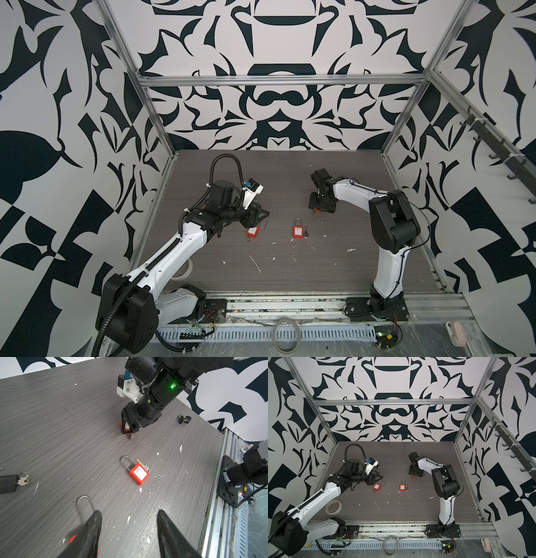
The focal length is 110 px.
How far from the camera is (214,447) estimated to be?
0.52 m

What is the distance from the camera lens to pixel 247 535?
0.36m

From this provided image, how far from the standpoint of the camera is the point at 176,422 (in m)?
0.51

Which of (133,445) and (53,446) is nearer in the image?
(53,446)

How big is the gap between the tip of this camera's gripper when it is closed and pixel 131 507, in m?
0.20

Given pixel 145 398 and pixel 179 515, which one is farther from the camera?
pixel 179 515

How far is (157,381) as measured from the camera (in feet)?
0.73

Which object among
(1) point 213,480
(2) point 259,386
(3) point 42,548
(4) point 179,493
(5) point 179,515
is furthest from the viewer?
(2) point 259,386

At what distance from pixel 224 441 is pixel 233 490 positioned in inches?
9.86

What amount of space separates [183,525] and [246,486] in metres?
0.35

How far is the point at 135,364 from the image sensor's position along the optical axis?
192mm

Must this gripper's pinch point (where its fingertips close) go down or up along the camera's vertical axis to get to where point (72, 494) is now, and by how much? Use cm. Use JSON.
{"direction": "down", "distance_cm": 3.2}

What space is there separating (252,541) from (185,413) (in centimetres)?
49.1

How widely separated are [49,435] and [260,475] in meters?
0.61

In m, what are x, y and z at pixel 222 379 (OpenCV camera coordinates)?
(0.404, -0.335, 0.524)

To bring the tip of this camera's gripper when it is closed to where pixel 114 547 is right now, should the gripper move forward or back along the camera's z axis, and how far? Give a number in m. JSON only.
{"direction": "forward", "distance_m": 0.143}

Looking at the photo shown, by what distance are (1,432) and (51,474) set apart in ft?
0.53

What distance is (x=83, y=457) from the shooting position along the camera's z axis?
29.6 centimetres

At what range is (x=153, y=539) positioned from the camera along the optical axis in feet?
0.89

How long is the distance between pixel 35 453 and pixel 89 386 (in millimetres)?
306

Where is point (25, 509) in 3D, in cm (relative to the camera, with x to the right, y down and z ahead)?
(-21.3, 9.5, 21.4)

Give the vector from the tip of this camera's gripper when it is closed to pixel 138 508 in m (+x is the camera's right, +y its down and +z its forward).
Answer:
(0.016, 0.073, 0.194)

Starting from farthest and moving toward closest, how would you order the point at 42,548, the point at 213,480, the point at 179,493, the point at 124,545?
the point at 213,480 > the point at 179,493 > the point at 124,545 > the point at 42,548

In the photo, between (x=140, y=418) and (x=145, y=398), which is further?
(x=140, y=418)

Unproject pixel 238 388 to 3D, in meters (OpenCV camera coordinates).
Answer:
(0.467, -0.288, 0.515)

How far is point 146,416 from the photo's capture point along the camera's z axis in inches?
11.21

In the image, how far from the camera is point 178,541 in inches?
2.59
